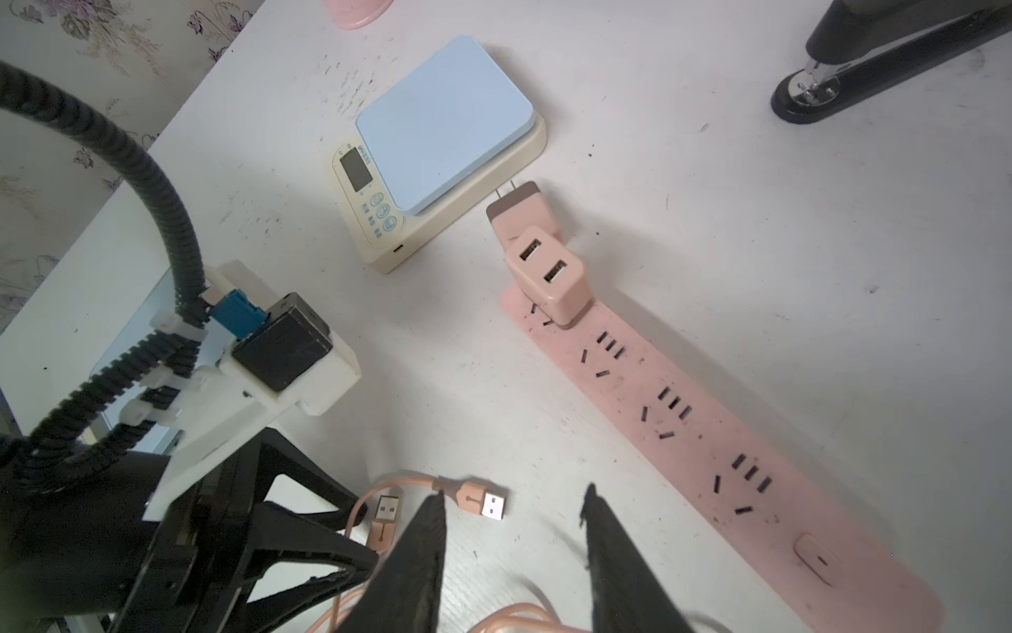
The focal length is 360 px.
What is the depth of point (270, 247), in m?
0.343
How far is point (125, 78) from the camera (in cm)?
47.0
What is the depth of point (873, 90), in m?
0.227
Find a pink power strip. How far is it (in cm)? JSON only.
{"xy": [834, 574], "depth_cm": 14.7}
